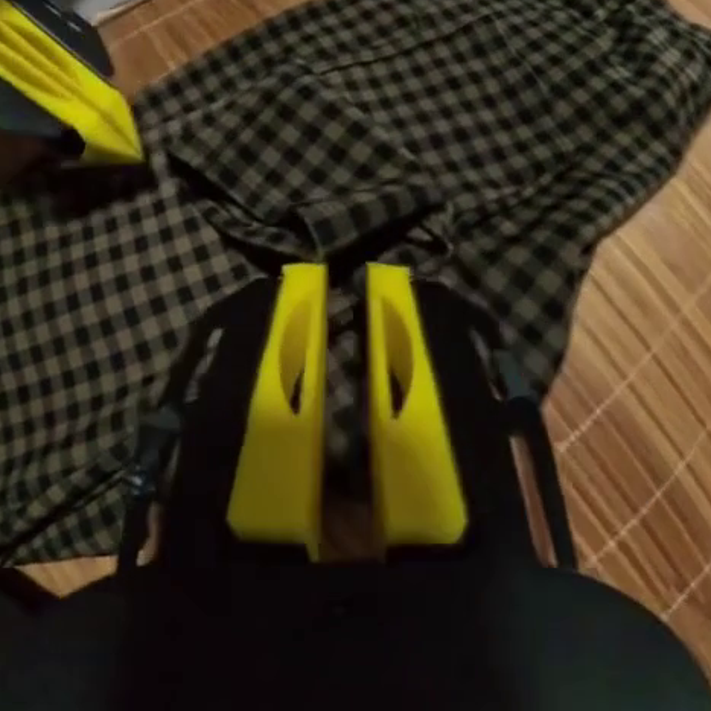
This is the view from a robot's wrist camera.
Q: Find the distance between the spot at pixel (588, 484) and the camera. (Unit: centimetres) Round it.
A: ~23 cm
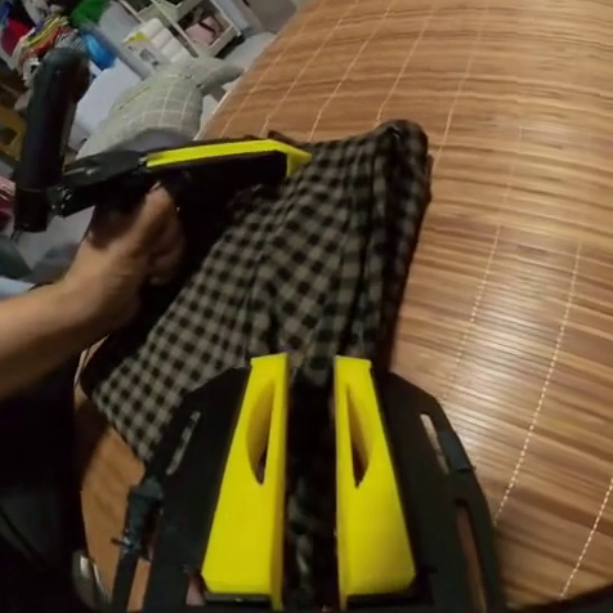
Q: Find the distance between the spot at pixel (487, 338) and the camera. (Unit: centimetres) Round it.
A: ~25 cm
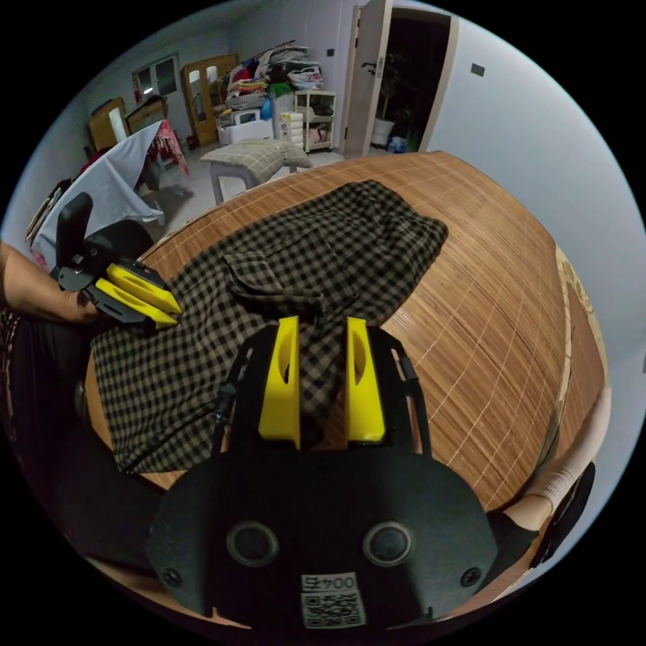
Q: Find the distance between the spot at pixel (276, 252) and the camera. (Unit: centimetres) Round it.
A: ~29 cm
